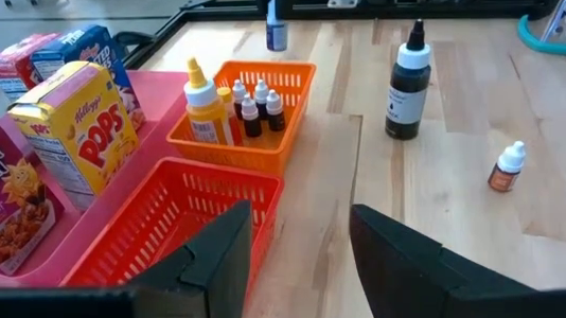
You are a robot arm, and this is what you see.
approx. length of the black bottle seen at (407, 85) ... 0.12 m
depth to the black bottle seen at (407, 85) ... 0.32 m
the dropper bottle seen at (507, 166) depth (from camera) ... 0.28 m
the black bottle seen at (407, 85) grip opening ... 0.03 m
